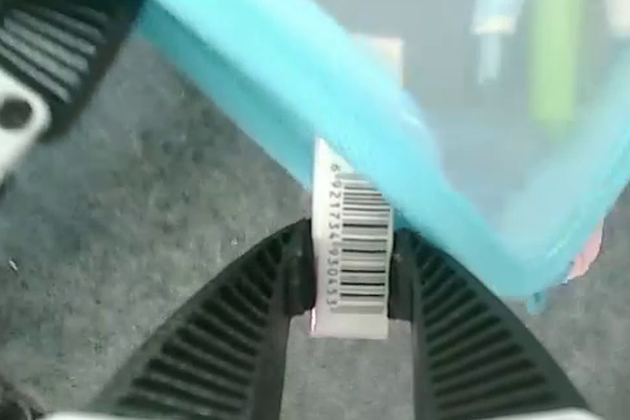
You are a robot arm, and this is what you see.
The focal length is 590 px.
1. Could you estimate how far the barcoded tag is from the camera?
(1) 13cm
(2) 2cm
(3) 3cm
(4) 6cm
1
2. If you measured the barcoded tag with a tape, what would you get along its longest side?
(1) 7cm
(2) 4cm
2
